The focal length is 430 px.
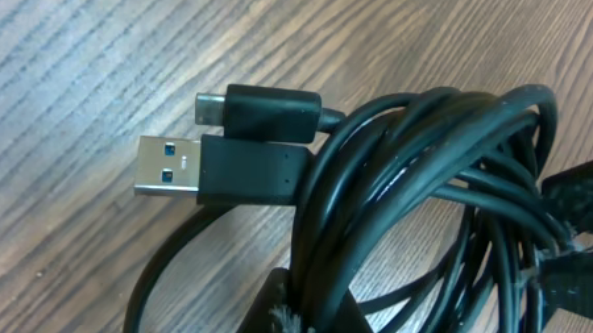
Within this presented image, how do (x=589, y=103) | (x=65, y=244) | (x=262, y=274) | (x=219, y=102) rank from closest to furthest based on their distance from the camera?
(x=219, y=102)
(x=65, y=244)
(x=262, y=274)
(x=589, y=103)

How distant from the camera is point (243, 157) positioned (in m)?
0.10

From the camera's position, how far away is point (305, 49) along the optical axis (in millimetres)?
215

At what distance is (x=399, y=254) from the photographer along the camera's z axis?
236 millimetres

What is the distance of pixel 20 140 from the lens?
171 millimetres

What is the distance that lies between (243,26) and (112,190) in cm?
9.5

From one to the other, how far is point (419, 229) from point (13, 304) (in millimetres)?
192

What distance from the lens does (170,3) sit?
0.19m

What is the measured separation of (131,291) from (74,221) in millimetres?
37

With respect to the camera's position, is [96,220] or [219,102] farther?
[96,220]

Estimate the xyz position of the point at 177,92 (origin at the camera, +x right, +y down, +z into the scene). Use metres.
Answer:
(-0.053, -0.033, 0.192)

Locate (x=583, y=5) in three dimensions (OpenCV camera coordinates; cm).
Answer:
(21.1, -11.8, 29.7)

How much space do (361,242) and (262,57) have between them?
0.472 ft

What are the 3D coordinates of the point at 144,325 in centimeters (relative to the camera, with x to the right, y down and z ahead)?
(-6.4, 6.7, 18.7)

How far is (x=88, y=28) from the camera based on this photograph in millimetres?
179

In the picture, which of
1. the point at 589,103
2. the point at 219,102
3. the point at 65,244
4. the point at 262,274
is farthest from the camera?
the point at 589,103

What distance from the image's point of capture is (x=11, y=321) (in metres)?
0.17

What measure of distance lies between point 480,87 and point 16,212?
0.816 feet

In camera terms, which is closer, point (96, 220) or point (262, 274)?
point (96, 220)

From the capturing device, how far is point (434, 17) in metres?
0.25

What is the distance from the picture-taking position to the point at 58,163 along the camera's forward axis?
0.576ft
